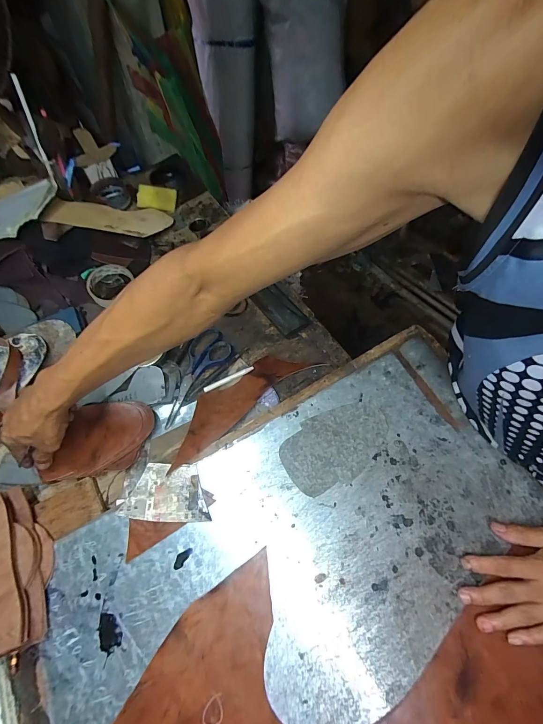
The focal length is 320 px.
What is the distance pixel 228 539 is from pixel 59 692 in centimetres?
23.7

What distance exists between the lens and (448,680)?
32.1cm

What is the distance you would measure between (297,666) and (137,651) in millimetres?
184

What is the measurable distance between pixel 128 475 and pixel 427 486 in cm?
41.7

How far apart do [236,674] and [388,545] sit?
22.0 centimetres

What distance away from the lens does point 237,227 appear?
261 millimetres

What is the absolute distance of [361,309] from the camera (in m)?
1.61

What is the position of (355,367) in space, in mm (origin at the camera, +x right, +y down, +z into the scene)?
(127, 10, 483)

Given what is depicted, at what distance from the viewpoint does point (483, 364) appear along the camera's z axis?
27.1 centimetres

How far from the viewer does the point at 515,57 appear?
0.13m

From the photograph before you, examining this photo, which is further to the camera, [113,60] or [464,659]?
[113,60]

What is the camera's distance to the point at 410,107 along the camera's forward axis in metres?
0.16

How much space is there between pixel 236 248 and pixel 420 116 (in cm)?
14.4

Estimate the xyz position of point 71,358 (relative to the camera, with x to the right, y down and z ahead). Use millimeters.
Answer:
(-218, -3, 352)

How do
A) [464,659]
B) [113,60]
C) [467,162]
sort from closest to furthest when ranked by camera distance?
[467,162] < [464,659] < [113,60]

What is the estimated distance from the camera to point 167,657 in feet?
1.15

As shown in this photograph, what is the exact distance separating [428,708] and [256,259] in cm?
47.0

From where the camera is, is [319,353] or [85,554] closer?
[85,554]

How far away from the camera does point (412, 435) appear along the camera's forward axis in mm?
435

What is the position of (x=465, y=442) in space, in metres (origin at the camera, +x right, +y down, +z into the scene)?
(0.259, 0.109, 0.422)

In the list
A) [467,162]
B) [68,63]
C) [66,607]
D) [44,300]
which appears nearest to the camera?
[467,162]

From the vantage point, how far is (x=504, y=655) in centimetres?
32.3

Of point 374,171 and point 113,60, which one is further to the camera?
point 113,60
